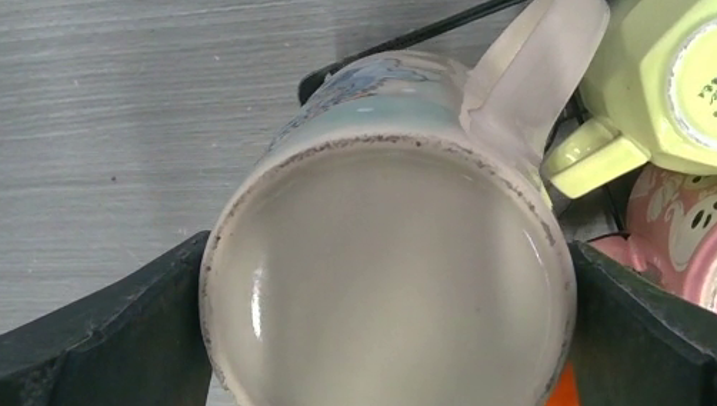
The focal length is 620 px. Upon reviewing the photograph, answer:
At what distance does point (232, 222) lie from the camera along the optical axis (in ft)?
0.378

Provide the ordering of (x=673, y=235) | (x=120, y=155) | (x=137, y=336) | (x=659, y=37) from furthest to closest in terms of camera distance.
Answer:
(x=120, y=155)
(x=673, y=235)
(x=659, y=37)
(x=137, y=336)

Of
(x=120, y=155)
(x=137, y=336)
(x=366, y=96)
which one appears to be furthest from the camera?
(x=120, y=155)

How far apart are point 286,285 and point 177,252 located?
0.091 ft

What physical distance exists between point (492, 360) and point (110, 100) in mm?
345

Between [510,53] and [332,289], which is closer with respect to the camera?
[332,289]

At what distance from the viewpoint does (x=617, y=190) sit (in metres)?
0.335

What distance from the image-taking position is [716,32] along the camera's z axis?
192 millimetres

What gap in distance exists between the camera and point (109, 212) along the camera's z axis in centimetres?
41.8

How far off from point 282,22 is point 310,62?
28 millimetres

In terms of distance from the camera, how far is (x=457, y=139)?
4.32 inches

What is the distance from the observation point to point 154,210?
1.347ft

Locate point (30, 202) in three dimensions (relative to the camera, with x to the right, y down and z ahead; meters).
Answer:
(-0.217, -0.001, 0.428)

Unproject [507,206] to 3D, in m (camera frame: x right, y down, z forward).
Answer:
(0.027, 0.001, 0.110)

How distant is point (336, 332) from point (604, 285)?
0.168 ft

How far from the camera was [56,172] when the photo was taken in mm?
418

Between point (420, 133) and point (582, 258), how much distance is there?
4.6 centimetres

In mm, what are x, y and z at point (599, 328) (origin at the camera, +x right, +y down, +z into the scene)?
(46, 24, 116)

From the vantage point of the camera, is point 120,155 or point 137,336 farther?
point 120,155

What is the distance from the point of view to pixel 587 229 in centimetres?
34.8

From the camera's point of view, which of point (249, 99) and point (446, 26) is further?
point (249, 99)

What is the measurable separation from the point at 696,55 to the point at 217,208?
292mm

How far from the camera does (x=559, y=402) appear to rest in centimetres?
29.6
